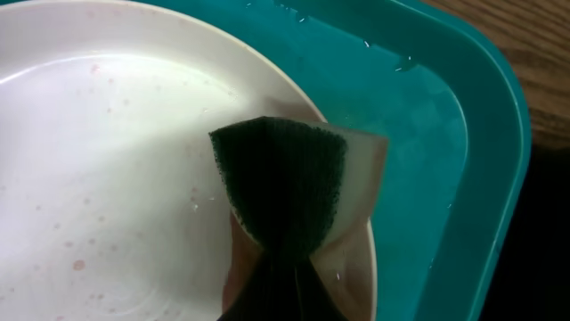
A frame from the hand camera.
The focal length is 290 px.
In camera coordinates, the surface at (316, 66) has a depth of 12.0 cm.
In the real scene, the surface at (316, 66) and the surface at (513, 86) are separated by 7.6 cm, point to point.
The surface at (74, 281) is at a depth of 10.7 cm.
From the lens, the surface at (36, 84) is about 11.1 cm away.
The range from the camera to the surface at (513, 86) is 11.0 cm.
